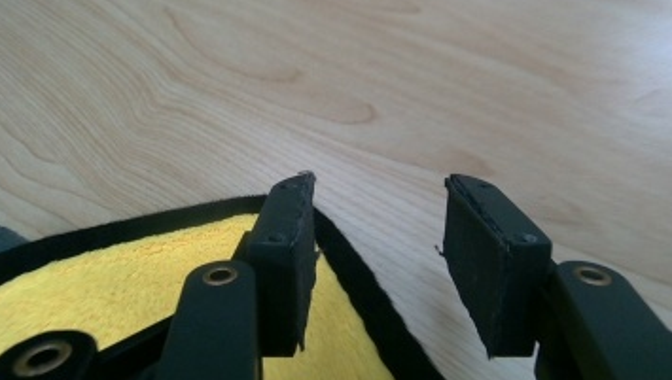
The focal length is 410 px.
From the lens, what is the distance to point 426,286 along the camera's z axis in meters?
0.136

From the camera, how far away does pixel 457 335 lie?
0.420 feet

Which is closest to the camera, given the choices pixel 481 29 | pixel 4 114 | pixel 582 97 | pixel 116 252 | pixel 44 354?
pixel 44 354

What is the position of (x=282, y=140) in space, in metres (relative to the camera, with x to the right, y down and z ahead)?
(-0.022, -0.021, 0.173)

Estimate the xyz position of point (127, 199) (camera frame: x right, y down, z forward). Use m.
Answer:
(-0.086, 0.004, 0.172)

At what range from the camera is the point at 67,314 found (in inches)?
4.42

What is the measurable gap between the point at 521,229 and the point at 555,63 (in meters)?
0.128

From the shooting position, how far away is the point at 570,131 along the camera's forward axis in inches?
6.06

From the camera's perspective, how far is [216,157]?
0.571 ft

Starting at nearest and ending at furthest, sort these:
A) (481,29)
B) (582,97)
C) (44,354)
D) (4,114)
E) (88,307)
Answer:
(44,354) → (88,307) → (582,97) → (481,29) → (4,114)

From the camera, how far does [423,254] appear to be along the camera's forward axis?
0.464 feet

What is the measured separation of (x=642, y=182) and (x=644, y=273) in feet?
0.110

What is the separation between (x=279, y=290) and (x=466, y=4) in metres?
0.176

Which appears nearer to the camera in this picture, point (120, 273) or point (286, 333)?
point (286, 333)

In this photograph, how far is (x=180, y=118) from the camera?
188mm

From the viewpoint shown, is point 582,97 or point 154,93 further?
point 154,93

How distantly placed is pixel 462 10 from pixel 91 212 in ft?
0.616

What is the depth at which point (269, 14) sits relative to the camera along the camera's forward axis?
212mm

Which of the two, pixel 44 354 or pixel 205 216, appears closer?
pixel 44 354

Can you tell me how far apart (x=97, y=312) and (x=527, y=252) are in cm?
10.8

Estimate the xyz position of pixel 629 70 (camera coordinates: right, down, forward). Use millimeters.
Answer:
(119, -49, 162)

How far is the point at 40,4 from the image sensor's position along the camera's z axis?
0.248 metres

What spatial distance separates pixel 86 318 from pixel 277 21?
0.521 ft
